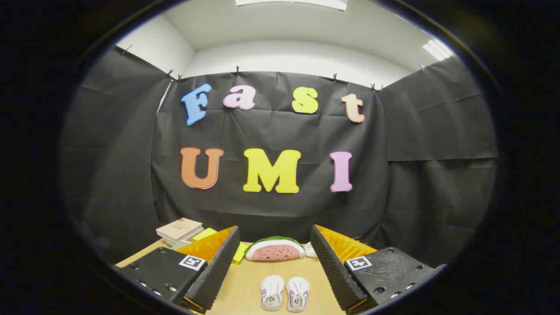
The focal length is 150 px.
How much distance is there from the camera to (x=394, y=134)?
80.1 cm

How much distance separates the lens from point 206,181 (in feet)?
2.803

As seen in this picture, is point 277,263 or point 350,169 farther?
point 350,169

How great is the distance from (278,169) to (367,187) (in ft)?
2.088

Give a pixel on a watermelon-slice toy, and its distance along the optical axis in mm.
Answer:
(274, 249), 548 mm

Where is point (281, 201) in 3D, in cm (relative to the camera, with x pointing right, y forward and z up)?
(1.1, 86.8, -31.0)

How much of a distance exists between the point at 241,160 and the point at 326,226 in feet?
2.463

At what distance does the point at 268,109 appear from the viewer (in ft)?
2.983

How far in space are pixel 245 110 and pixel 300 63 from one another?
64.5 cm

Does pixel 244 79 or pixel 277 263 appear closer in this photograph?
pixel 277 263

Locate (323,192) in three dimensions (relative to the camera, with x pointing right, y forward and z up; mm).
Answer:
(274, 878, -248)

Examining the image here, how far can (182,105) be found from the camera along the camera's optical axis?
34.40 inches

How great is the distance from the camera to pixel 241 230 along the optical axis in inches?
32.80

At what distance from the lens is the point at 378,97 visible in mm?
893

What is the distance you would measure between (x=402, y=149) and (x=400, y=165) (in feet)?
0.422

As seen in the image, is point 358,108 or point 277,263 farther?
point 358,108

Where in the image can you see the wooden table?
[244,287]

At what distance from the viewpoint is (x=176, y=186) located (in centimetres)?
81.4

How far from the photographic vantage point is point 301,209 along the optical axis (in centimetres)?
86.2
